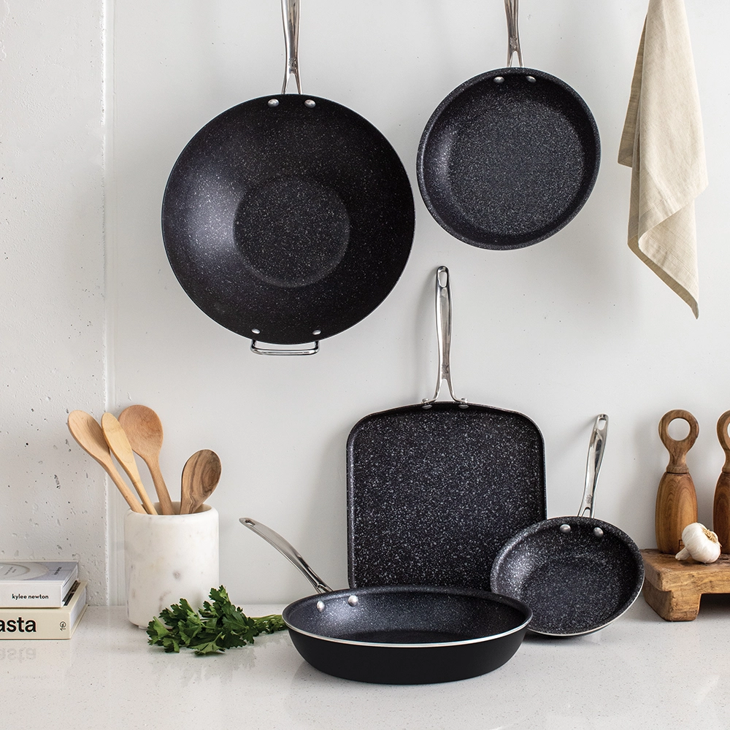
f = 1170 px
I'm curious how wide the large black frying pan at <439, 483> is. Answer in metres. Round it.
0.3
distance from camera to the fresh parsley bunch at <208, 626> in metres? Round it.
1.5
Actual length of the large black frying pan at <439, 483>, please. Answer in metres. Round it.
0.4
